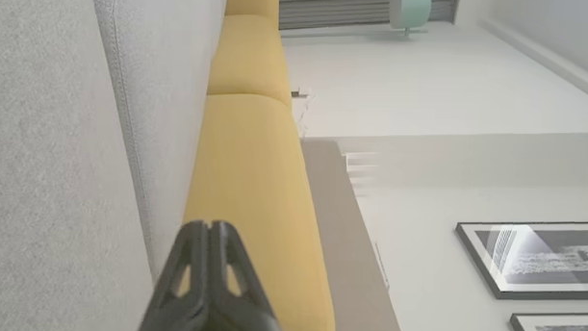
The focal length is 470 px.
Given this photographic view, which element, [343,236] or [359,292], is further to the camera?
[343,236]

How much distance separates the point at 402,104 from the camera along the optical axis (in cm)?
262.1

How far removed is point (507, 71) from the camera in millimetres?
3121

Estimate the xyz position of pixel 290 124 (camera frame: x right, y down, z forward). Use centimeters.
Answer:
(-1.8, -14.5, 171.6)

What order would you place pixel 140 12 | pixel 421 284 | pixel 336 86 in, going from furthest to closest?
pixel 336 86 > pixel 421 284 > pixel 140 12

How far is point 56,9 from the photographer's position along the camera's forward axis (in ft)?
0.96

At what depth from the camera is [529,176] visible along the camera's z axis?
244.1 cm

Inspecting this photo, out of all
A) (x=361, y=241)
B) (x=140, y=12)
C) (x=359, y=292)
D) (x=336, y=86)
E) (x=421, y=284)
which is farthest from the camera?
(x=336, y=86)

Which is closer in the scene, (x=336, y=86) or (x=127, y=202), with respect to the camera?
(x=127, y=202)

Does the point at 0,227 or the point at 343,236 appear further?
the point at 343,236

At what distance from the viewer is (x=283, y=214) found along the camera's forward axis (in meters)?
1.16

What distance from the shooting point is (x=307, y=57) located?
3.31 m

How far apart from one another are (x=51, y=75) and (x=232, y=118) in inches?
53.03

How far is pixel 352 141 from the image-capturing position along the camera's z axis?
2265mm

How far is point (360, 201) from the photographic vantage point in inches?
89.53

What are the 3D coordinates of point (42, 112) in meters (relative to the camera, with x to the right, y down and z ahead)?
(-0.146, -0.032, 0.257)

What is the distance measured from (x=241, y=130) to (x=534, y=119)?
1.62 m

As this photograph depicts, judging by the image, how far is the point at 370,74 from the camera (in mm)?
3036

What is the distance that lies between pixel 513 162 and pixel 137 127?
6.994 ft

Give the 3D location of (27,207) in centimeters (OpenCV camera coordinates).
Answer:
(-14.4, 2.2, 23.4)

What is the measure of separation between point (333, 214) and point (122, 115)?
1194 mm

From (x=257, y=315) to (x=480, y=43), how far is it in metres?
3.91

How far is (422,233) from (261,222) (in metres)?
1.16
